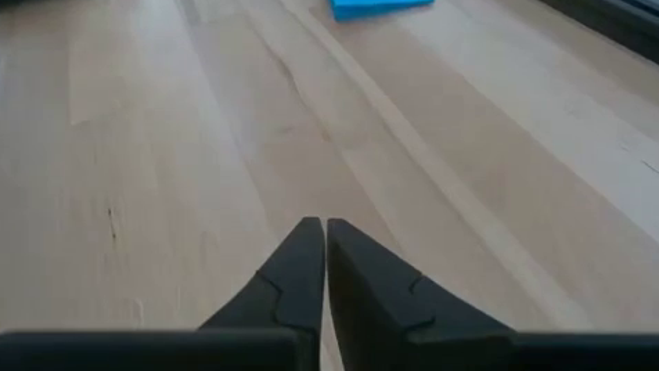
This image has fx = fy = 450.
Q: Is the spot at (x=338, y=204) further away from the camera than the spot at (x=438, y=15)?
Options: No | Yes
A: No
Q: how far apart the spot at (x=644, y=61) and the spot at (x=429, y=8)
Options: 8 centimetres | 24 centimetres | 5 centimetres | 14 centimetres
A: 14 centimetres
Q: Depth of the spot at (x=644, y=61) from the viewer?
Options: 28 centimetres | 15 centimetres
A: 28 centimetres
